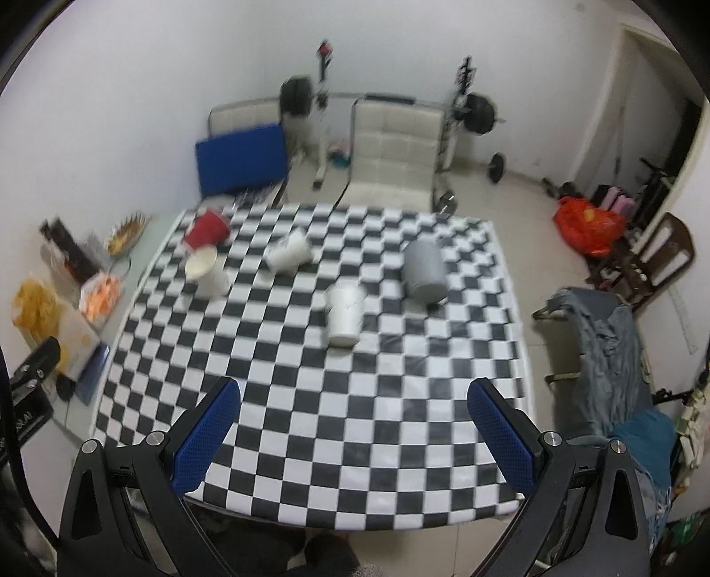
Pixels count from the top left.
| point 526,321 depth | 132cm |
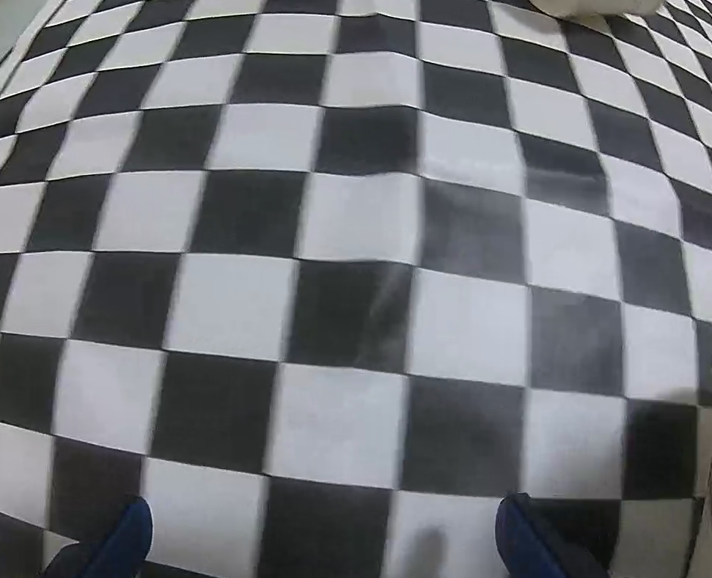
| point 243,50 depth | 22cm |
